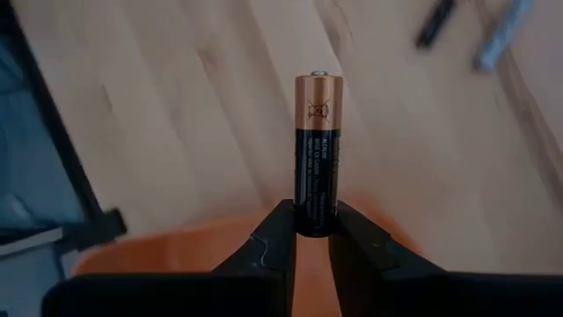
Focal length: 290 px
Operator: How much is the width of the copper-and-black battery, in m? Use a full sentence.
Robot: The copper-and-black battery is approximately 0.013 m in width.
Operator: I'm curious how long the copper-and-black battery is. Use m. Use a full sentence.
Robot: The overall length of the copper-and-black battery works out to 0.048 m.
